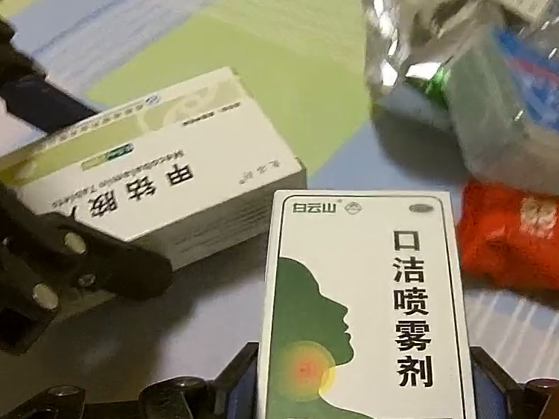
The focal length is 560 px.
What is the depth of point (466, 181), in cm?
23.9
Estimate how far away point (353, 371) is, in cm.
12.2
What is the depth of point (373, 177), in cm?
23.9
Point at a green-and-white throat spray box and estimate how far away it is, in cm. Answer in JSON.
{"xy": [367, 417], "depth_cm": 11.5}
